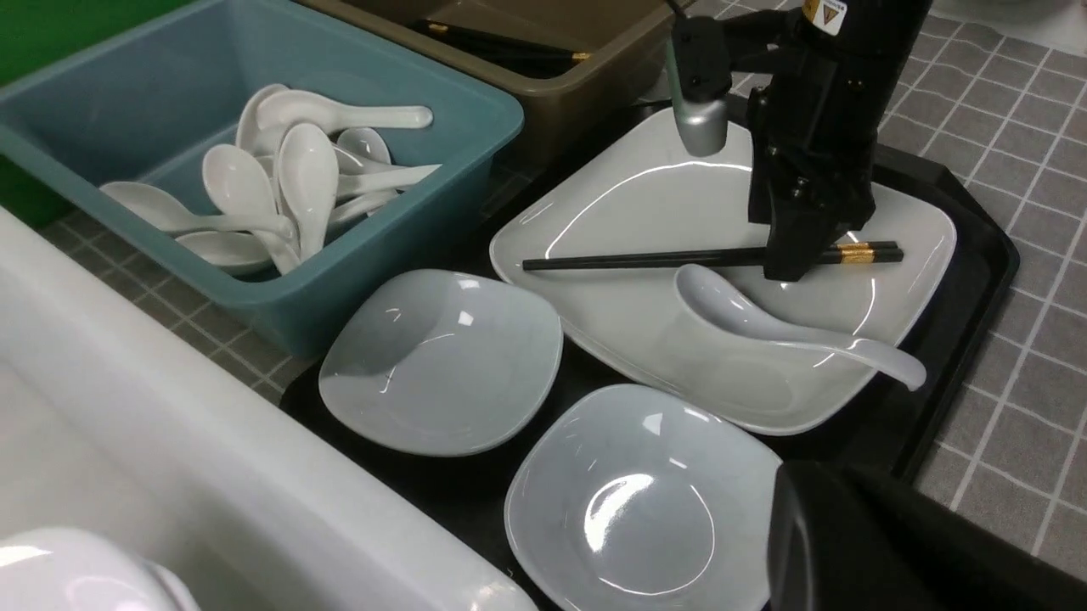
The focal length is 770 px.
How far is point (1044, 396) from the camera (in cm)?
43.0
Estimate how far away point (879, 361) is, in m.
0.43
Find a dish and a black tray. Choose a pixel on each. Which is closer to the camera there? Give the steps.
Dish: pixel (439, 367), depth ≈ 45.6 cm
Black tray: pixel (877, 435), depth ≈ 41.4 cm
Comparison: 41.4 < 45.6
Closer: black tray
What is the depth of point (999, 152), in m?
0.58
